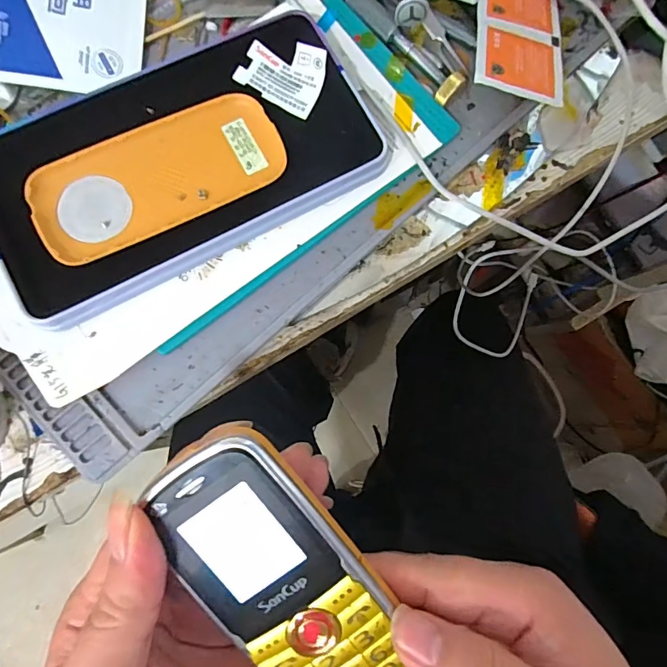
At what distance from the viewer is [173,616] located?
18.2cm

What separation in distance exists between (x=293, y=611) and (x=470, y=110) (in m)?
0.258

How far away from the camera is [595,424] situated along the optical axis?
84.8cm

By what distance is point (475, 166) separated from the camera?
0.251 metres

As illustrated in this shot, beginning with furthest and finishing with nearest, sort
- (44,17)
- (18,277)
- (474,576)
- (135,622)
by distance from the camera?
(44,17) > (18,277) > (474,576) > (135,622)

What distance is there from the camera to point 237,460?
0.151 meters

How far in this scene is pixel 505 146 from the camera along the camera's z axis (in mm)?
254

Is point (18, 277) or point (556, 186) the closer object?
point (18, 277)

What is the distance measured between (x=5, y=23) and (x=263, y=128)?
0.147 m

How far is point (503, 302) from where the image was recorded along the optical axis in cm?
57.6

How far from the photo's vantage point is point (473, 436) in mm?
520

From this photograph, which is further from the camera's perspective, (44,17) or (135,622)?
(44,17)

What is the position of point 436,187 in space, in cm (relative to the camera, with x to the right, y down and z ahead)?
(5.5, -7.8, 24.2)

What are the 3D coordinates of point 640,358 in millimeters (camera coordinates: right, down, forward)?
(481, 38, 703)

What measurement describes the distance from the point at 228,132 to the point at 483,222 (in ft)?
0.472

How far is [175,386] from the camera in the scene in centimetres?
22.5

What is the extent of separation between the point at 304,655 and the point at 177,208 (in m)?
0.195

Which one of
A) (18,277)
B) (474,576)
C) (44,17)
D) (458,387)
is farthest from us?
(458,387)

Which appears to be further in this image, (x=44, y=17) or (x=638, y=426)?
(x=638, y=426)

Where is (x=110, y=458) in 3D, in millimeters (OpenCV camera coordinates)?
(-105, 58, 219)

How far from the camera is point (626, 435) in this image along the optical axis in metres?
0.790

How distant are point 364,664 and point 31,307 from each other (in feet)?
0.650
